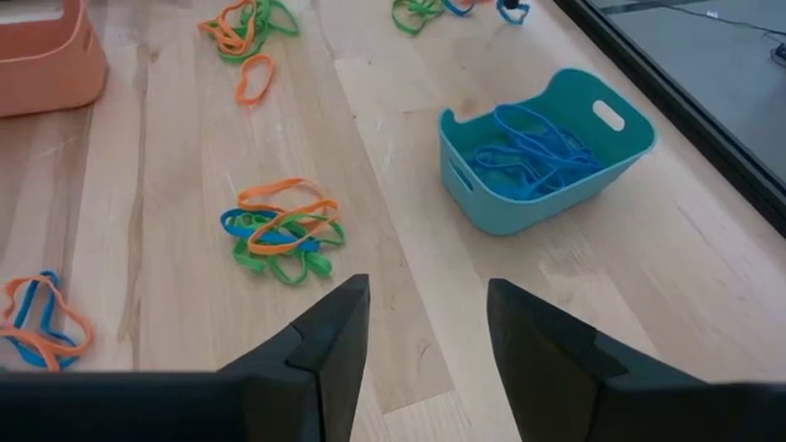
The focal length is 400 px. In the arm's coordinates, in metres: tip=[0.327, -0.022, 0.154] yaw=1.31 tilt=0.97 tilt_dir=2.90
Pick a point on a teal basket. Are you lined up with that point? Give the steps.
Teal basket: pixel (500, 215)
Going straight down, the gripper lands at: (417, 406)
Error right in the picture ≈ 0.059 m
Error up in the picture ≈ 0.116 m
Picture right, in the arm's axes = (cos(yaw), sin(yaw)) = (cos(1.31), sin(1.31)) = (0.258, 0.966)
Picture up, in the arm's axes = (-sin(yaw), cos(yaw)) = (-0.966, 0.258)
Move = error right × picture right + error up × picture up = 0.059 × (0.258, 0.966) + 0.116 × (-0.966, 0.258) = (-0.097, 0.087) m
Target = tip + move = (0.327, -0.022) + (-0.097, 0.087) = (0.230, 0.065) m
Length of the move = √((-0.097)² + 0.087²) = 0.130 m
Lined up (within 0.02 m)? 0.130 ≥ 0.02, so no
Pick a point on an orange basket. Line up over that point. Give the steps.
Orange basket: pixel (53, 59)
Going straight down, the gripper lands at: (417, 406)
Error right in the picture ≈ -0.295 m
Error up in the picture ≈ 0.249 m
Picture right, in the arm's axes = (cos(yaw), sin(yaw)) = (cos(1.31), sin(1.31)) = (0.258, 0.966)
Picture up, in the arm's axes = (-sin(yaw), cos(yaw)) = (-0.966, 0.258)
Move = error right × picture right + error up × picture up = -0.295 × (0.258, 0.966) + 0.249 × (-0.966, 0.258) = (-0.317, -0.221) m
Target = tip + move = (0.327, -0.022) + (-0.317, -0.221) = (0.010, -0.243) m
Length of the move = √((-0.317)² + (-0.221)²) = 0.386 m
Already lined up (within 0.02 m)? 0.386 ≥ 0.02, so no
